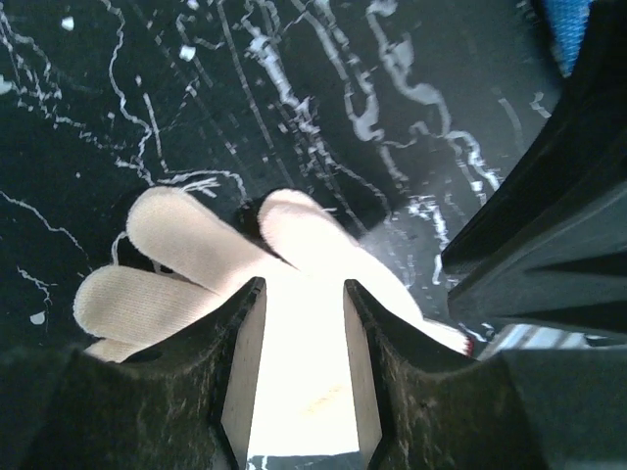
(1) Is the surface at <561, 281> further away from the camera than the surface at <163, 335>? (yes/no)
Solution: No.
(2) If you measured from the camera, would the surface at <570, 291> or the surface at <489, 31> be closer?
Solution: surface at <570, 291>
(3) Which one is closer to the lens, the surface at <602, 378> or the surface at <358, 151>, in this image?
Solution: surface at <602, 378>
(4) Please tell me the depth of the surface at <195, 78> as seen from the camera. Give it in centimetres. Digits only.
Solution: 18.2
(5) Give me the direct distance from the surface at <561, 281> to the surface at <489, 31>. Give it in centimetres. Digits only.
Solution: 19.6
